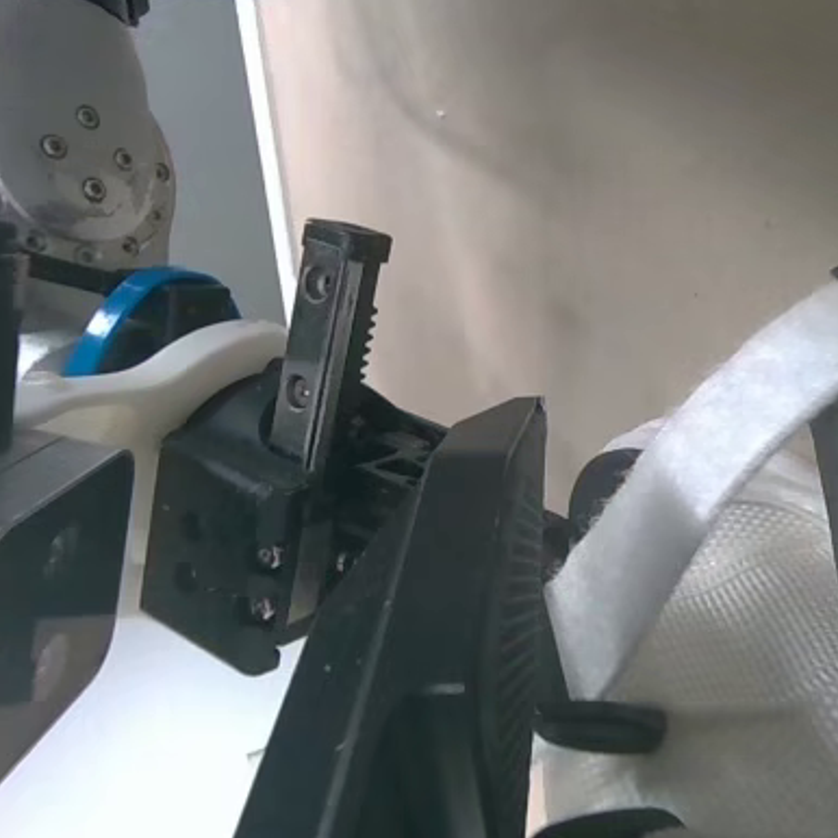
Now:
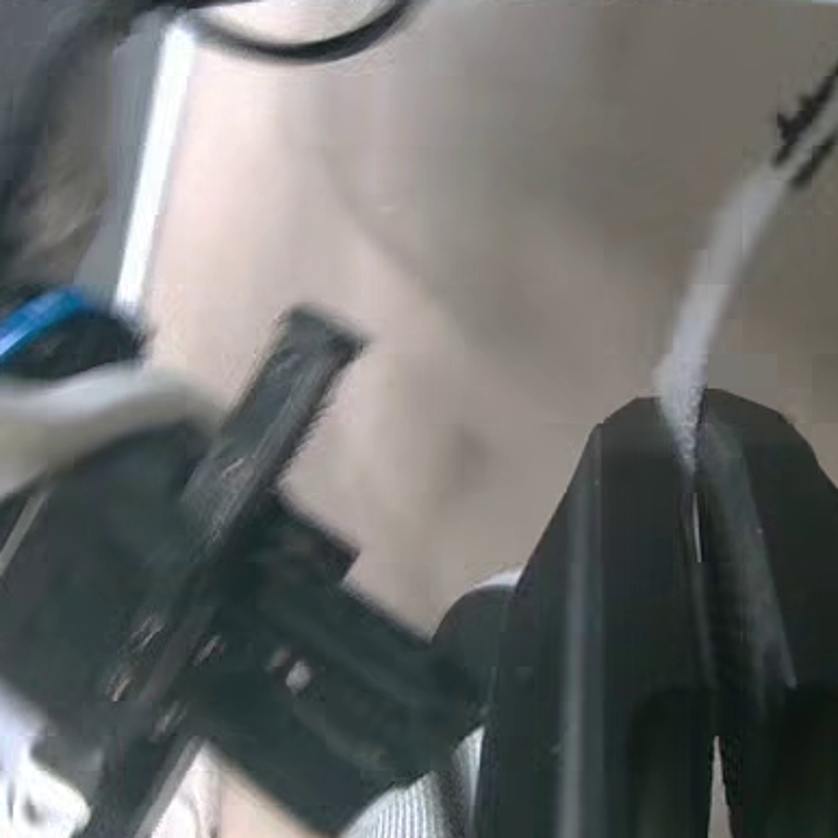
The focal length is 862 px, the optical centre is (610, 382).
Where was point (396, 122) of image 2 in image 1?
[425, 19]
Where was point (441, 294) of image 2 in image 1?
[505, 174]
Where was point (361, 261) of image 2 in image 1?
[435, 166]
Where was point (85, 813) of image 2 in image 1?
hidden
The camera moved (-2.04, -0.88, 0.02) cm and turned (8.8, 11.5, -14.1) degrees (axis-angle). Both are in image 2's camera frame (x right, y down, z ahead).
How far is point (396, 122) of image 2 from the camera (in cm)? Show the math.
In image 1: (425, 19)
Lens distortion: small
Corrected for the turn = (425, 19) rotated by (-8.8, -11.5, 14.1) degrees = (332, 96)
Disparity in x = 332 − 396 = -64 px
Pixels from centre = 332 − 610 = -278 px
Depth = (focal length × move right − pixels from centre × move ahead) / disparity = (862 × (-2.04) − (-278) × 0.02) / (-64) = (-1758.48 − (-5.56)) / (-64) = -1752.92 / (-64) = 27.4 cm
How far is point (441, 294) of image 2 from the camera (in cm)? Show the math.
In image 1: (505, 174)
Lens distortion: small
Corrected for the turn = (505, 174) rotated by (-8.8, -11.5, 14.1) degrees = (369, 263)
Disparity in x = 369 − 441 = -72 px
Pixels from centre = 369 − 610 = -241 px
Depth = (focal length × move right − pixels from centre × move ahead) / disparity = (862 × (-2.04) − (-241) × 0.02) / (-72) = (-1758.48 − (-4.82)) / (-72) = -1753.66 / (-72) = 24.4 cm
